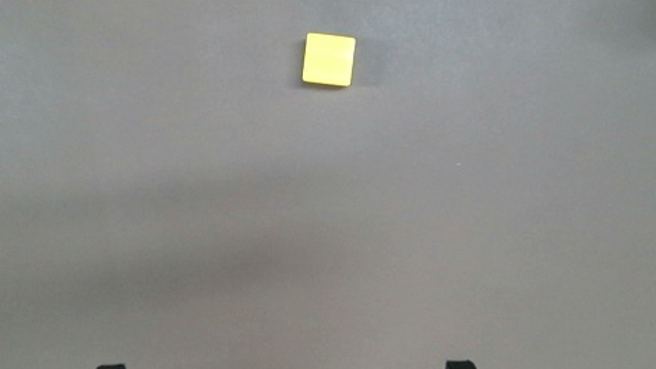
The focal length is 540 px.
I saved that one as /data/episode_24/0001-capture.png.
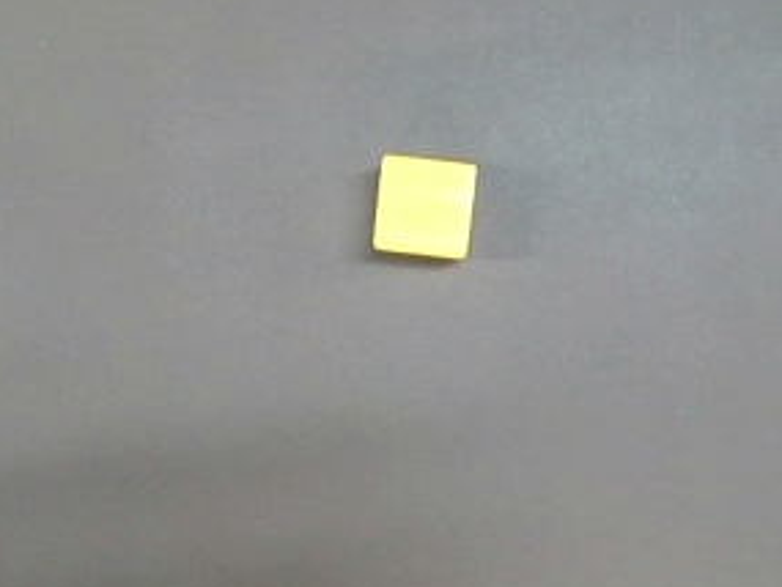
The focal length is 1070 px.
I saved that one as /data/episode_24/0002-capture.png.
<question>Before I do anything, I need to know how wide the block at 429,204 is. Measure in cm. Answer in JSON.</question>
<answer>{"answer_cm": 5.5}</answer>
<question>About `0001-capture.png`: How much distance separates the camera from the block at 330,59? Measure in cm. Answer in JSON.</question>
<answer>{"answer_cm": 56.1}</answer>
